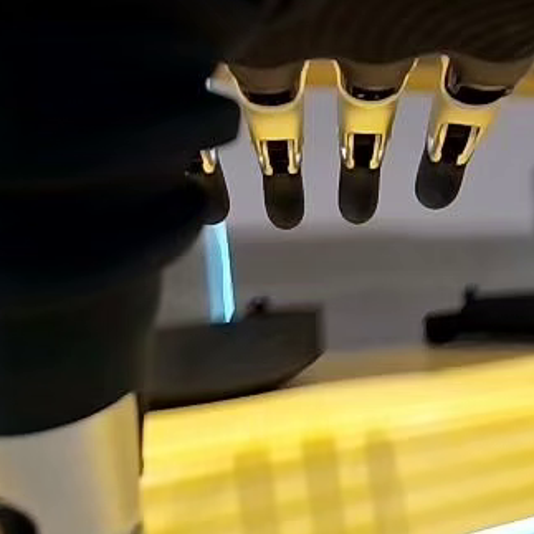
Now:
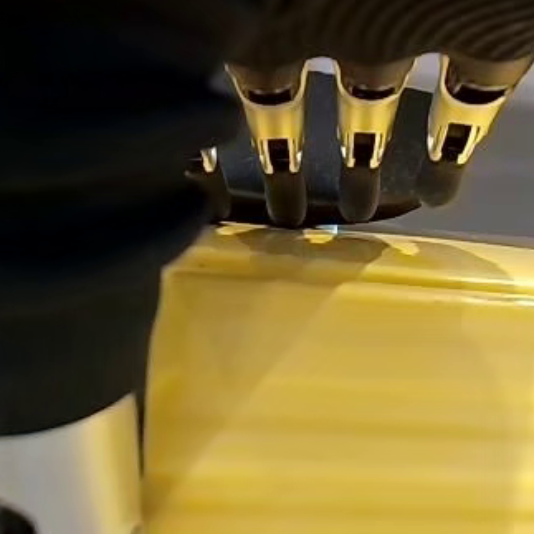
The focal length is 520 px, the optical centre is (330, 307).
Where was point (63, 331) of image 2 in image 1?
on the gripper
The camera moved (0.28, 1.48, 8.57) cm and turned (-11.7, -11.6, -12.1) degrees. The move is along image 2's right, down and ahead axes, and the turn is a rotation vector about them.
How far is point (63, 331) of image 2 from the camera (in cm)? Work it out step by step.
In image 1: it moves with the camera, so can't triangulate
Estimated depth ~ 5.8 cm
